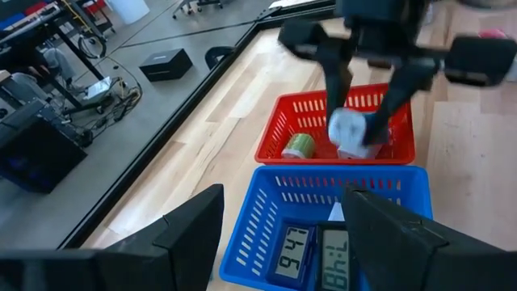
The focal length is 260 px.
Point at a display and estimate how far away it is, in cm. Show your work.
Position in the image: (295, 241)
Opposite edges: (274, 249), (311, 257)
Apparent span = √((311 − 274)² + (257 − 249)²) = 38 px
Real span ≈ 3.6 cm
Distance from the camera = focal length × real span ÷ apparent span = 260 × 3.6 ÷ 38 = 24.6 cm
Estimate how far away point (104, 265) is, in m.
0.04
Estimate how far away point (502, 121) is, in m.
0.27
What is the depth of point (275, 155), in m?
0.31
